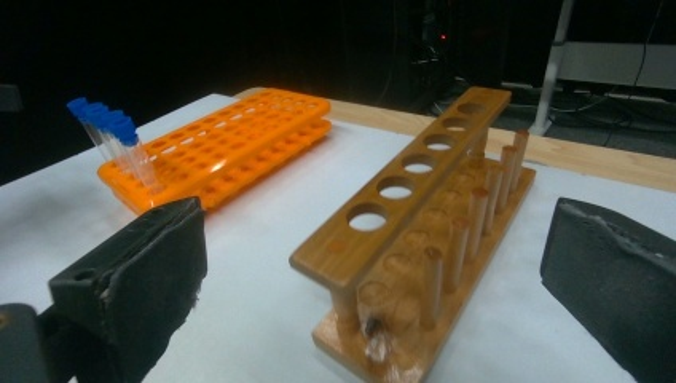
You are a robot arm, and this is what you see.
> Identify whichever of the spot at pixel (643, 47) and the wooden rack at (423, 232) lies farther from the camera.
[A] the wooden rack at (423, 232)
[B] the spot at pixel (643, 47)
[B]
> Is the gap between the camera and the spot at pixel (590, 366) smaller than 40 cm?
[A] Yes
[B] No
[A]
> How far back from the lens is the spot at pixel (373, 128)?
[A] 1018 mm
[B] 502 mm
[B]
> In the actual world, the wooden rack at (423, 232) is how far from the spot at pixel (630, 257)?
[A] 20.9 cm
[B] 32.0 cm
[A]
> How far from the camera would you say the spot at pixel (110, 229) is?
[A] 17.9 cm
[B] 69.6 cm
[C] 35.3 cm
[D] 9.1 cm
[C]
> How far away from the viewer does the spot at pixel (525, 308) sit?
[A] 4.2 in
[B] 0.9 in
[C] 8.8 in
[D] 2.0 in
[C]
